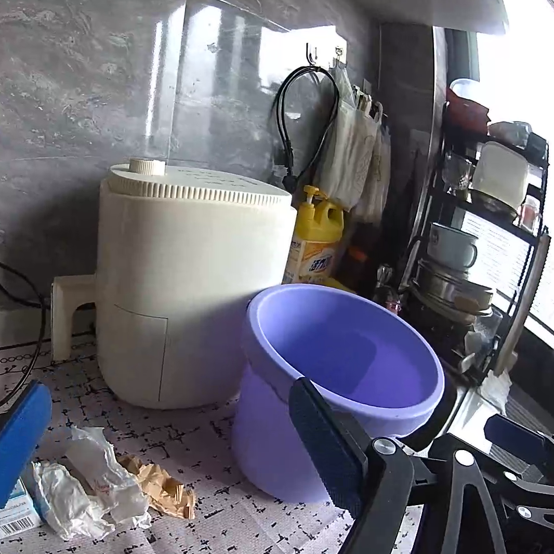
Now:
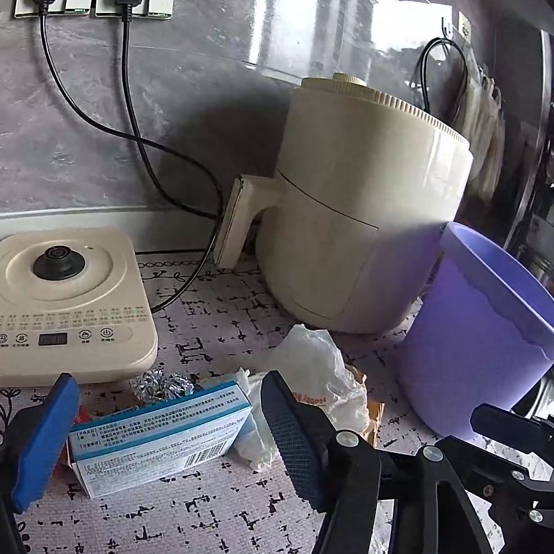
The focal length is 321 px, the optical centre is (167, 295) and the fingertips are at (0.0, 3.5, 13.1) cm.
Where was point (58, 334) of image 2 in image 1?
out of view
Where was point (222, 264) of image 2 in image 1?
[55, 357]
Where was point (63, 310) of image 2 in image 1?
out of view
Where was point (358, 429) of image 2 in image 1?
[137, 513]
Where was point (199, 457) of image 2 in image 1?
[12, 526]
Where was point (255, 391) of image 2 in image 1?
[48, 480]
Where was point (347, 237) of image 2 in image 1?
[142, 330]
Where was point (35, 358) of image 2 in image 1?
out of view
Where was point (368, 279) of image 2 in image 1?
[175, 363]
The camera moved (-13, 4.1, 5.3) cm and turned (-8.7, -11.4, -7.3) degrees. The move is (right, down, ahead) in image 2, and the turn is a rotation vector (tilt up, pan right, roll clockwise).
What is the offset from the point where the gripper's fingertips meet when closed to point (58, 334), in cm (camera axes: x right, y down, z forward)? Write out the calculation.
Match in image 1: out of view, so can't triangulate
Estimated depth ≈ 25.2 cm
Right of the camera ≈ -9.0 cm
Down from the camera ≈ 3.2 cm
Offset = (right, down, depth) - fingertips = (-9.0, 3.2, 25.2) - (0.0, 3.5, 13.1) = (-9.0, -0.3, 12.1) cm
Would the fingertips close on that exact spot? no
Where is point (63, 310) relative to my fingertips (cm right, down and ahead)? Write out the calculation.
Match in image 1: out of view, so can't triangulate
Estimated depth ≈ 27.6 cm
Right of the camera ≈ -9.3 cm
Down from the camera ≈ 1.3 cm
Offset = (right, down, depth) - fingertips = (-9.3, 1.3, 27.6) - (0.0, 3.5, 13.1) = (-9.3, -2.2, 14.5) cm
Would the fingertips close on that exact spot? no
